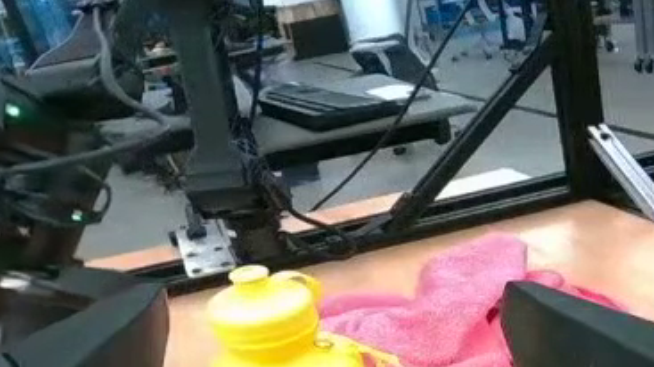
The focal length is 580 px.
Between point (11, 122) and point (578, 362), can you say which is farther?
point (11, 122)

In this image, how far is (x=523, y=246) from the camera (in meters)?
0.50

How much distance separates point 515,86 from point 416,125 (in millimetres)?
293

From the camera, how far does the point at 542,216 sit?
663 mm

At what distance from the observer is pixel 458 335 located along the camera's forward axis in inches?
16.88

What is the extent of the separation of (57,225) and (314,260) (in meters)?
0.35

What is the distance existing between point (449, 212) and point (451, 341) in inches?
10.97

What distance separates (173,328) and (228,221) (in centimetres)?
12.6

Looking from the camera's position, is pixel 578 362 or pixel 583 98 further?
pixel 583 98

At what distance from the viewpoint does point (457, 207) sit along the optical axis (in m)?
0.70

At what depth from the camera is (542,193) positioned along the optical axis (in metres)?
0.70

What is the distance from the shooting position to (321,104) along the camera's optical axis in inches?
42.14

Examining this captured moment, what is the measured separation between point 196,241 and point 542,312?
0.60 m

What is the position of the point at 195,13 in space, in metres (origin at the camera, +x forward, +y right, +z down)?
(0.516, -0.120, -0.153)

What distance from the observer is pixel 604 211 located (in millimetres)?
648

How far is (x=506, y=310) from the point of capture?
108 millimetres

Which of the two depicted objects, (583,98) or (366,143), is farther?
(366,143)

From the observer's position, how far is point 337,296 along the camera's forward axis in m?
0.55

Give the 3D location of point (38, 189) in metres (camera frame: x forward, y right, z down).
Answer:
(0.341, -0.180, 0.004)

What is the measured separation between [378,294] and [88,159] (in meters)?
0.29

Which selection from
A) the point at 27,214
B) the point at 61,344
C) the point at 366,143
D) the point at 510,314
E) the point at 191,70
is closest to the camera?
the point at 61,344

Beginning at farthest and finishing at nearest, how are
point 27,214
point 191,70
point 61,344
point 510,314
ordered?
point 191,70, point 27,214, point 510,314, point 61,344

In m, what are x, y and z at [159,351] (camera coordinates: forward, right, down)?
(0.099, -0.030, 0.030)
